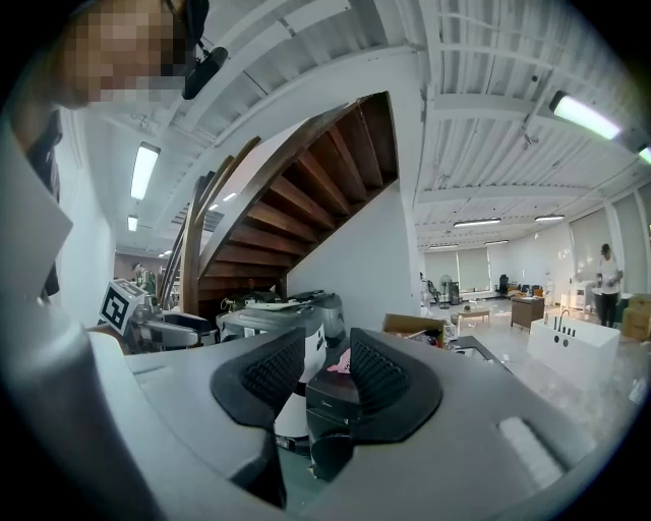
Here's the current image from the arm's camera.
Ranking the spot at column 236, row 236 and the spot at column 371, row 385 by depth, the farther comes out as the spot at column 236, row 236.
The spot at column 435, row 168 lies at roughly 1570 mm from the camera.
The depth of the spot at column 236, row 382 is 40 mm.
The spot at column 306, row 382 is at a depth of 731 mm.
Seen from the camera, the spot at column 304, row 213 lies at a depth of 1449 mm.
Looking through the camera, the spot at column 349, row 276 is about 1926 mm away.
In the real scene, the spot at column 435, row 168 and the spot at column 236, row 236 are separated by 2410 mm, point to point.
